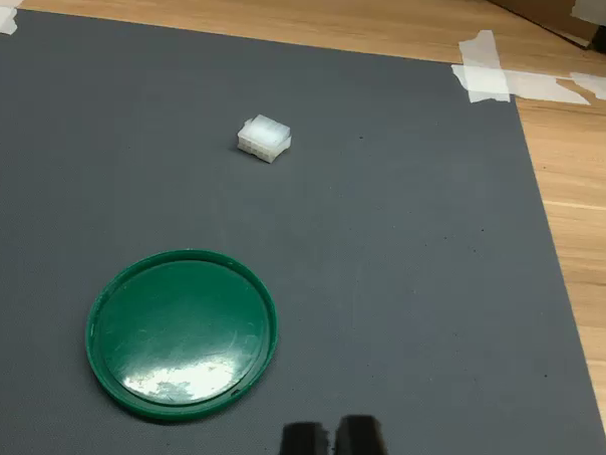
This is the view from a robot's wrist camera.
<question>Checking: how far is the white terminal at x=264, y=139 from my camera right now? Roughly is fine. Reply in plain English.</question>
<answer>The white terminal at x=264, y=139 sits about 369mm away.</answer>
<question>How far back from the lens is the green lid at x=182, y=333? Roughly is fine. Reply in plain English.</question>
<answer>Around 286mm.</answer>
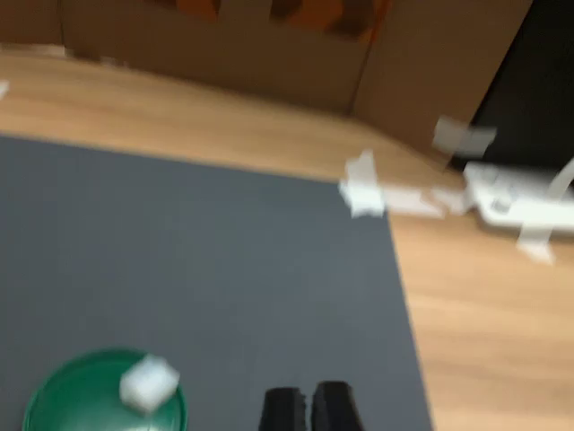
<question>Checking: how far is the terminal at x=147, y=382 from my camera right now? Roughly is fine. Reply in plain English.</question>
<answer>The terminal at x=147, y=382 sits about 323mm away.</answer>
<question>How far back from the lens is the lid at x=67, y=409? Roughly is fine. Reply in plain English.</question>
<answer>Around 311mm.</answer>
